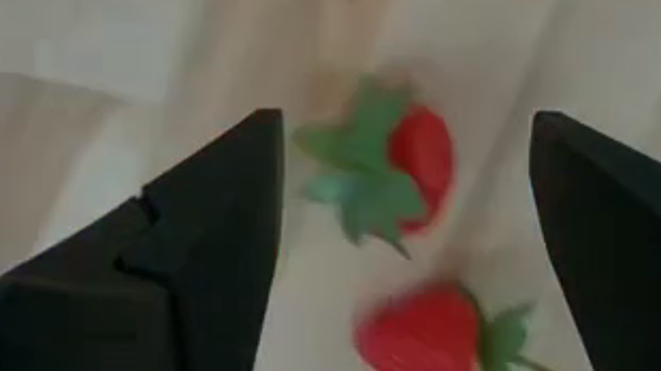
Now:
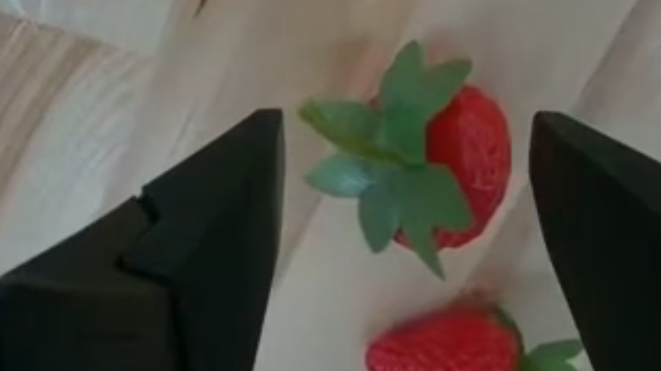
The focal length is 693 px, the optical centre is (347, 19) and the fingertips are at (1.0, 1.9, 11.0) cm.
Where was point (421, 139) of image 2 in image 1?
[383, 150]
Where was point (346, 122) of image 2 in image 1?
[323, 142]
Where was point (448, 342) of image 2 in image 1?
[424, 319]
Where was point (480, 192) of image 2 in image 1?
[433, 188]
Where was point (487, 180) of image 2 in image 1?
[437, 177]
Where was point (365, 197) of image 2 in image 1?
[342, 201]
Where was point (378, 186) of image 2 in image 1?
[351, 191]
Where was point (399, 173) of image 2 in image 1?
[367, 179]
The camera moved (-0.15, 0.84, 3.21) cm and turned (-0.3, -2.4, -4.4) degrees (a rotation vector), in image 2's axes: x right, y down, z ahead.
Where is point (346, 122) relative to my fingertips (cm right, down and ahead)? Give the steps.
Match in image 1: (323, 142)
Lens distortion: small
Corrected for the turn = (323, 142) rotated by (0.3, 2.4, 4.4) degrees = (343, 137)
Shift in y = 137 - 122 = 15 px
Pixels from centre = 137 - 19 = 118 px
Depth = (focal length · move down - pixels from centre · move ahead) / shift = (693 · 0.84 - 118 · 3.21) / 15 = (582.12 - 378.78) / 15 = 203.34 / 15 = 13.6 cm
Right of the camera = (x - centre x) · depth / focal length = (346 - 347) · 13.6 / 693 = 0.0 cm
Down from the camera = (y - centre y) · depth / focal length = (122 - 19) · 13.6 / 693 = 2.0 cm
From the fingertips = (right, down, depth) - fingertips = (0.0, 2.0, 13.6) - (1.0, 1.9, 11.0) = (-1.0, 0.1, 2.6) cm
If I closed now, would that point be between the fingertips? no
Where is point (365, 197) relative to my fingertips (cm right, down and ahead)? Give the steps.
Match in image 1: (342, 201)
Lens distortion: small
Corrected for the turn = (342, 201) rotated by (0.3, 2.4, 4.4) degrees = (357, 197)
Shift in x = 357 - 365 = -8 px, too small to triangulate
Estimated depth ≈ 12.8 cm
Right of the camera = (x - centre x) · depth / focal length = (365 - 347) · 12.8 / 693 = 0.3 cm
Down from the camera = (y - centre y) · depth / focal length = (197 - 19) · 12.8 / 693 = 3.3 cm
From the fingertips = (right, down, depth) - fingertips = (0.3, 3.3, 12.8) - (1.0, 1.9, 11.0) = (-0.7, 1.4, 1.8) cm
If I closed now, would that point be between the fingertips? no
